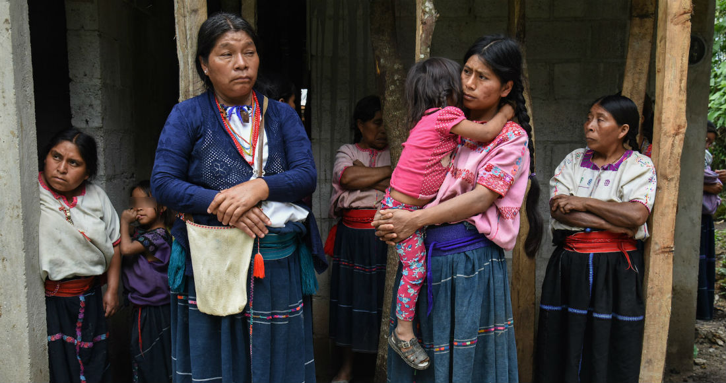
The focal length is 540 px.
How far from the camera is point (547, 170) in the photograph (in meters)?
4.30

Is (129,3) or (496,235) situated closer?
(496,235)

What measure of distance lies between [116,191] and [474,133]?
2804 mm

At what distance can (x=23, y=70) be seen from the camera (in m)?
2.90

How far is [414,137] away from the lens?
7.22 feet

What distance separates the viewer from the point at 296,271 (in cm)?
251

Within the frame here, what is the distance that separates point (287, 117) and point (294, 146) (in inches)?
5.8

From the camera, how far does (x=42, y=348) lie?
303 centimetres

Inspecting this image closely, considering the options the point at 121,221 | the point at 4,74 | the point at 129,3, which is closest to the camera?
the point at 4,74

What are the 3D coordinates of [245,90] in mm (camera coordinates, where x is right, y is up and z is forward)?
(-512, 443, 2381)

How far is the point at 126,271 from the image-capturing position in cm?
348

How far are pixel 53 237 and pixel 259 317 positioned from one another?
1.43 metres

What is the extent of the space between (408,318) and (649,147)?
7.06 feet

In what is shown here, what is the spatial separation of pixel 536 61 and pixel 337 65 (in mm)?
1560

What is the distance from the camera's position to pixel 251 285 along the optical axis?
2.38m

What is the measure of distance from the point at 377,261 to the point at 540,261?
1474mm

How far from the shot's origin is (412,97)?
2.28 metres

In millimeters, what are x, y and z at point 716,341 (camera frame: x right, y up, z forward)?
(3367, -1424, 5188)

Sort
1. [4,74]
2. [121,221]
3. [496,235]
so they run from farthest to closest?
[121,221] → [4,74] → [496,235]

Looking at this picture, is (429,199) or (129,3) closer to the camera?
(429,199)

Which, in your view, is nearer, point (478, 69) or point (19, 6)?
point (478, 69)

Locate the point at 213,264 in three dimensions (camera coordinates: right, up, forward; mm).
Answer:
(-632, -308, 2301)

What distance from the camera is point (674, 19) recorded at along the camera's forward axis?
2.79 m
